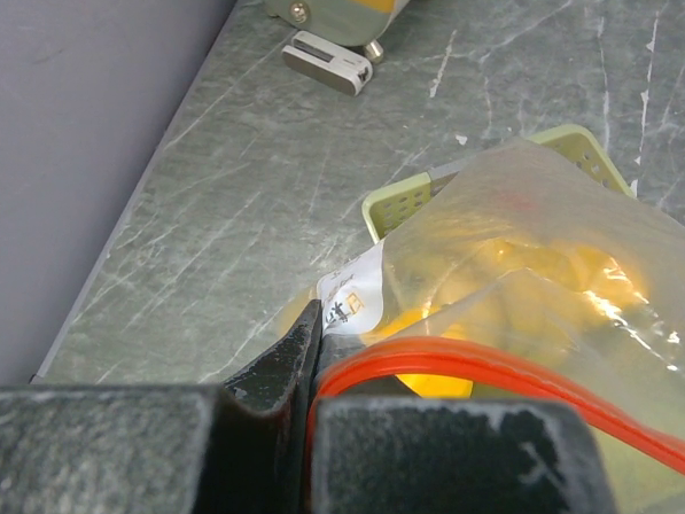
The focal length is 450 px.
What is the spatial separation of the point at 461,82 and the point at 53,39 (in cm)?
40.5

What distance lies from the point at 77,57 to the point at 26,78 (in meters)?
0.056

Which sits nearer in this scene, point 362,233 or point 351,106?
point 362,233

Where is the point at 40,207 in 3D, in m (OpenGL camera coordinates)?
(-0.281, 0.046, -0.417)

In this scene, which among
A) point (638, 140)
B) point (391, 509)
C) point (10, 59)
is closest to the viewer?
point (391, 509)

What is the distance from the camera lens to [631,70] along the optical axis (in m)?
0.496

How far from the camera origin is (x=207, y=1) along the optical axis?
1.869ft

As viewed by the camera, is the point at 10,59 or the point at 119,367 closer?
the point at 10,59

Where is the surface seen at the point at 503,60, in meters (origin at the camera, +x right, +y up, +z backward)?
(0.186, 0.228, -0.516)

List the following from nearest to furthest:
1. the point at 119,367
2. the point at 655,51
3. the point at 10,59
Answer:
the point at 10,59, the point at 119,367, the point at 655,51

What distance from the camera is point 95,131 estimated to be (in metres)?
0.454

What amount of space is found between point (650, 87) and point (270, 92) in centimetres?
42.5

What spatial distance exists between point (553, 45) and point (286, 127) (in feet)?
1.069

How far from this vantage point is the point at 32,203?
408 millimetres

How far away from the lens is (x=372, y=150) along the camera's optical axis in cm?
48.8

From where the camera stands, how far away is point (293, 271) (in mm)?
446

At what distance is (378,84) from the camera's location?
20.42 inches

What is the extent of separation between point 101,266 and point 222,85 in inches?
9.89

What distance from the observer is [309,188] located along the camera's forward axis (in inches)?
18.81

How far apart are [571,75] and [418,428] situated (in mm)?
575

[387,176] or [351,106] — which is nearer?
[387,176]

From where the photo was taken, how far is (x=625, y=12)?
52.5cm

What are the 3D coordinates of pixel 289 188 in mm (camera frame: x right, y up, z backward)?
(-56, 73, -480)
